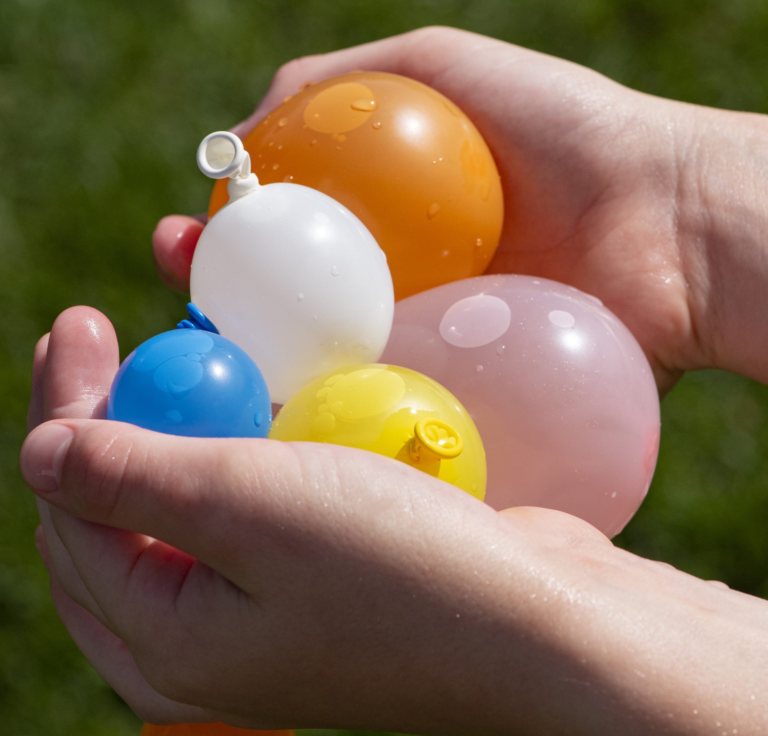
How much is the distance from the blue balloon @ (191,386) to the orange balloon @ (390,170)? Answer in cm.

Around 8.8 centimeters.

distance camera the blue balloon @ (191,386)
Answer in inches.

It's roughly 10.7 inches from the lens.

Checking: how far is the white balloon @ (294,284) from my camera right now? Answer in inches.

The camera is 11.6 inches from the white balloon @ (294,284).

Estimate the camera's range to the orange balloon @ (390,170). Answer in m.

The depth is 0.323 meters.

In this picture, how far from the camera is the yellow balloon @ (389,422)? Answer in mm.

276 millimeters or so.

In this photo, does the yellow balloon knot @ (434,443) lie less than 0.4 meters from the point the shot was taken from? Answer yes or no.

Yes.

